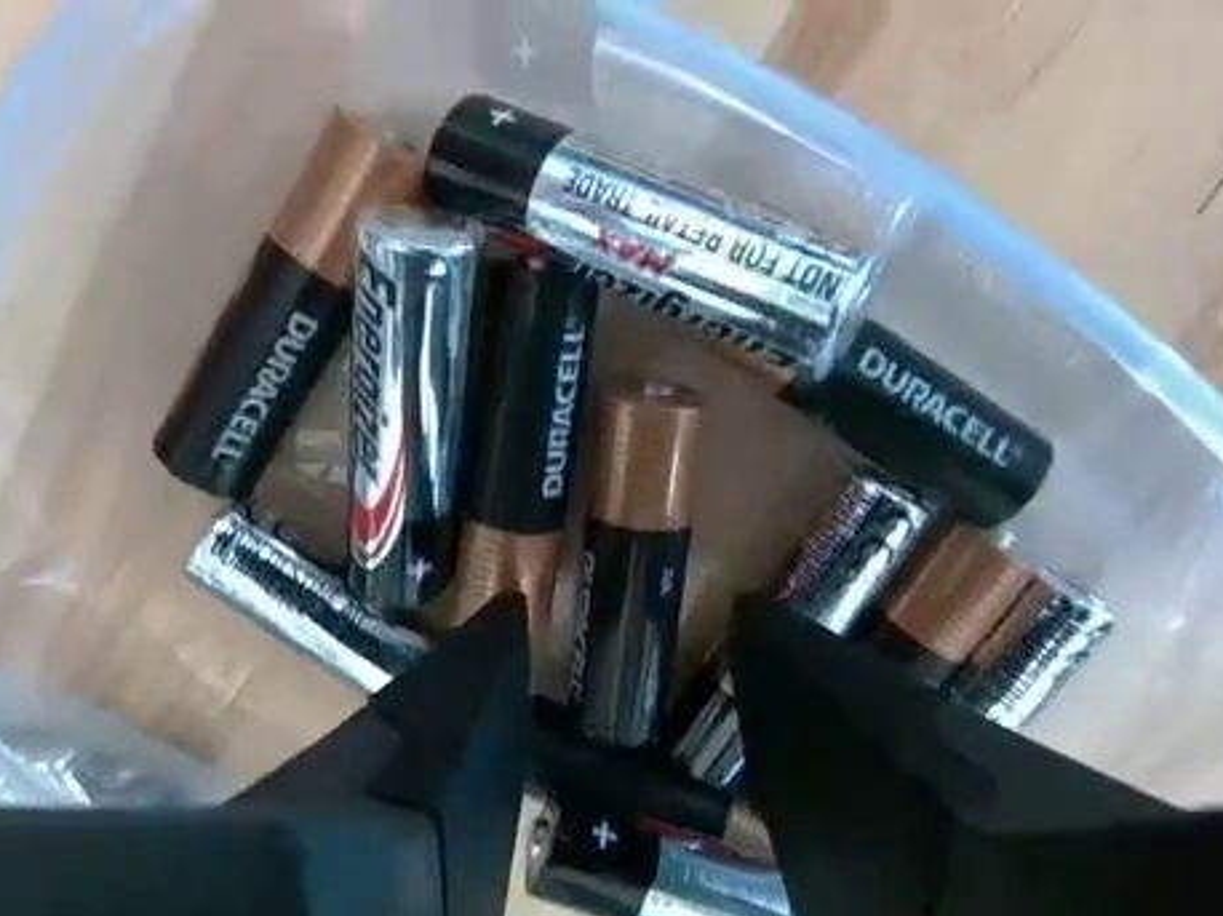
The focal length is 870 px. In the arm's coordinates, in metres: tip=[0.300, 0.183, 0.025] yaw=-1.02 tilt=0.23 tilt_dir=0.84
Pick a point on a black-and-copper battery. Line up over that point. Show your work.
Black-and-copper battery: at (650, 412)
Going straight down, the gripper lands at: (638, 638)
Offset right in the picture ≈ 0.001 m
Offset up in the picture ≈ 0.028 m
Picture right, in the arm's axes = (cos(yaw), sin(yaw)) = (cos(-1.02), sin(-1.02)) = (0.523, -0.852)
Picture up, in the arm's axes = (-sin(yaw), cos(yaw)) = (0.852, 0.523)
Move = offset right · picture right + offset up · picture up = 0.001 · (0.523, -0.852) + 0.028 · (0.852, 0.523) = (0.024, 0.014) m
Goal = tip + move = (0.300, 0.183) + (0.024, 0.014) = (0.324, 0.197) m
Length of the move = √(0.024² + 0.014²) = 0.028 m
Lined up to begin with (within 0.02 m)? 0.028 ≥ 0.02, so no
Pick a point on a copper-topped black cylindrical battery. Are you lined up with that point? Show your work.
Copper-topped black cylindrical battery: at (538, 297)
Going straight down, the gripper lands at: (638, 638)
Offset right in the picture ≈ -0.012 m
Offset up in the picture ≈ 0.041 m
Picture right, in the arm's axes = (cos(yaw), sin(yaw)) = (cos(-1.02), sin(-1.02)) = (0.523, -0.852)
Picture up, in the arm's axes = (-sin(yaw), cos(yaw)) = (0.852, 0.523)
Move = offset right · picture right + offset up · picture up = -0.012 · (0.523, -0.852) + 0.041 · (0.852, 0.523) = (0.029, 0.032) m
Goal = tip + move = (0.300, 0.183) + (0.029, 0.032) = (0.329, 0.215) m
Length of the move = √(0.029² + 0.032²) = 0.043 m
Lined up (within 0.02 m)? 0.043 ≥ 0.02, so no
